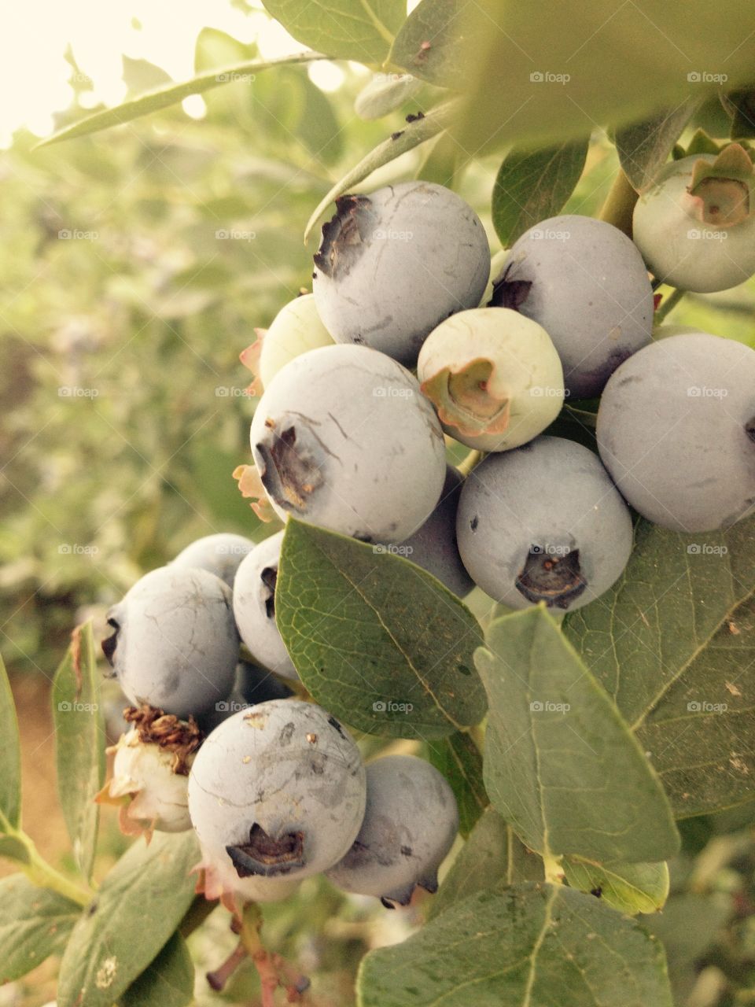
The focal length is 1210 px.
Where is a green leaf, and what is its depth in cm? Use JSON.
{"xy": [171, 97], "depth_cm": 11.5}
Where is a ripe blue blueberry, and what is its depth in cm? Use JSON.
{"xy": [349, 444], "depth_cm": 9.0}
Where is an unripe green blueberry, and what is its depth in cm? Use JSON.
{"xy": [491, 378], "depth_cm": 9.3}
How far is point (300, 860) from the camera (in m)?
0.10
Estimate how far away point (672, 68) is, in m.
0.10
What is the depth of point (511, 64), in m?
0.10
